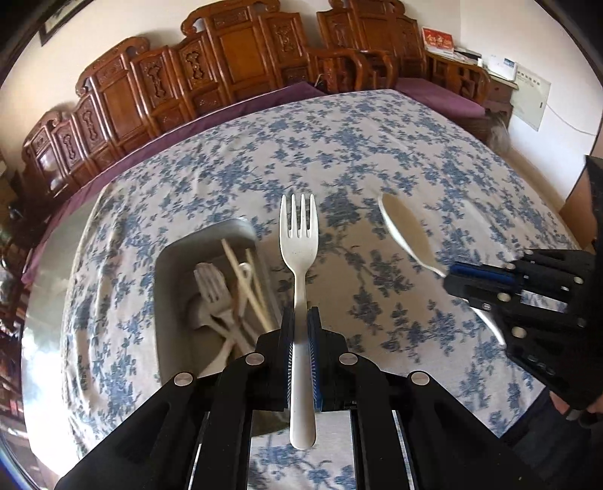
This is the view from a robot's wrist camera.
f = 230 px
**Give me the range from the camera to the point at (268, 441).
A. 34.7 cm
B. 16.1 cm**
B

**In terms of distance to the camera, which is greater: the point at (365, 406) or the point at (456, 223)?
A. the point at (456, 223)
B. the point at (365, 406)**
A

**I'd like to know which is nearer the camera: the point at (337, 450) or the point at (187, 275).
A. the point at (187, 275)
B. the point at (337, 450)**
B

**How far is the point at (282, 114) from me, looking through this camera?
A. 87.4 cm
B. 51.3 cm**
B

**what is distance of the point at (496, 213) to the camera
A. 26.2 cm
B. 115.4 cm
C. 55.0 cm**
A

